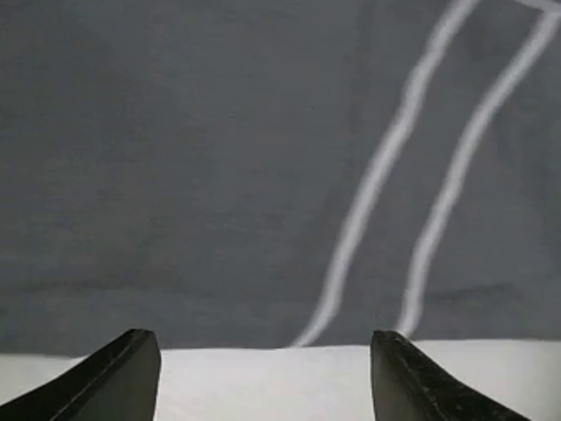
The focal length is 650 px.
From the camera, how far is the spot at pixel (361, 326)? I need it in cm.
27.6 cm

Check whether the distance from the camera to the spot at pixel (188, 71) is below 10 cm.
no

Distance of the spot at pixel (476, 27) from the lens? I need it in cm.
32.0 cm

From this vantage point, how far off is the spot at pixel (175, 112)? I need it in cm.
22.7 cm

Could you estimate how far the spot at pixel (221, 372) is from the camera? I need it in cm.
23.7 cm

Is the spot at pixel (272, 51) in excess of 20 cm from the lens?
yes

